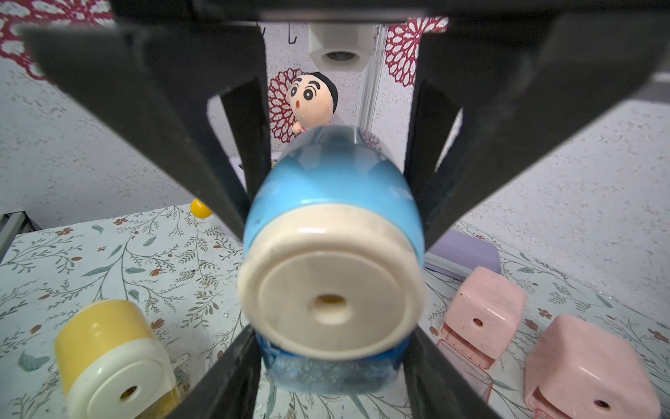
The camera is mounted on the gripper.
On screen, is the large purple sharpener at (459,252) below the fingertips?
no
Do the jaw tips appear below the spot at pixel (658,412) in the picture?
no
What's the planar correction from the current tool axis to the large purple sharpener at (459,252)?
0.190 m to the right; 0.129 m down
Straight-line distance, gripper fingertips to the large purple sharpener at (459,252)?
about 0.323 m
